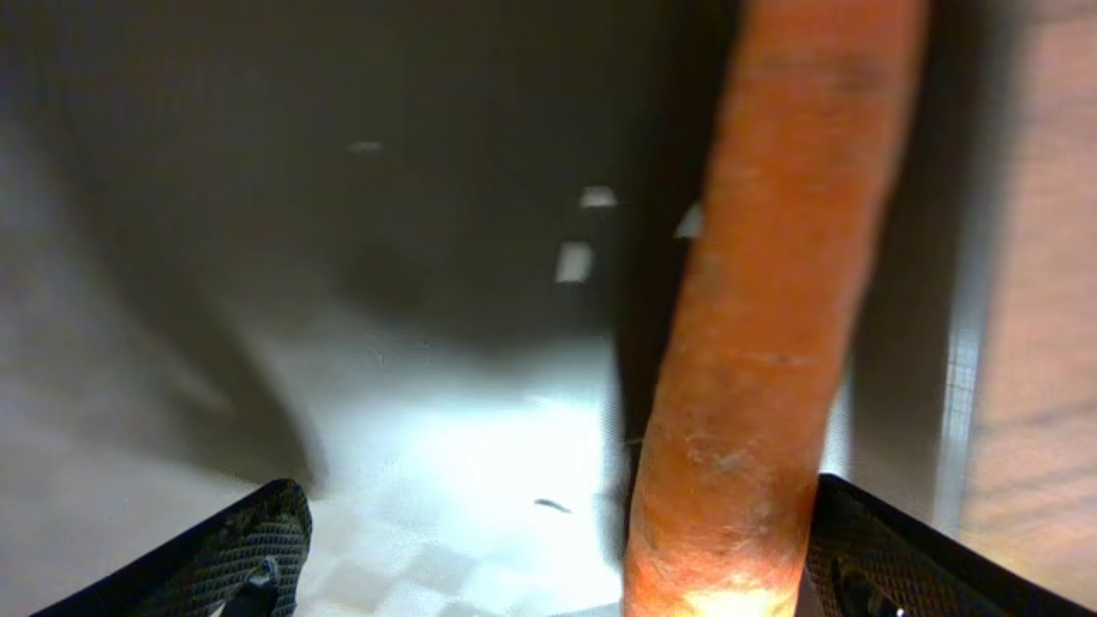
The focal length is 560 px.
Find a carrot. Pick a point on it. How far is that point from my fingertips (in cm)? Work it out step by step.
Where the fingertips would meet: at (546, 506), depth ≈ 9.5 cm
Carrot: at (828, 53), depth ≈ 6.7 cm
Ahead = object depth − fingertip depth = 6.7 − 9.5 = -2.8 cm
Right of the fingertips ≈ 3.4 cm
Down from the fingertips ≈ -6.5 cm
Straight-line distance = √(ahead² + right² + down²) = √((-2.8)² + 3.4² + (-6.5)²) = 7.9 cm
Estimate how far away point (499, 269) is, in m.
0.087
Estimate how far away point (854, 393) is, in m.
0.104
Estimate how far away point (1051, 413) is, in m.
0.113
